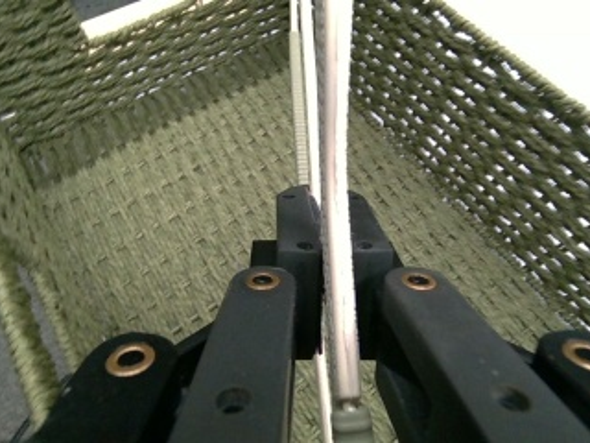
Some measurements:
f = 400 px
Are the camera and pixel x=524, y=137 separated by more than 500 mm?
Answer:
no
For the log: distance between pixel x=203, y=227 and pixel x=524, y=137?
Answer:
205 mm
How far would I have to move to get from pixel x=181, y=115 to pixel x=177, y=69 in a straight line?
Answer:
39 mm
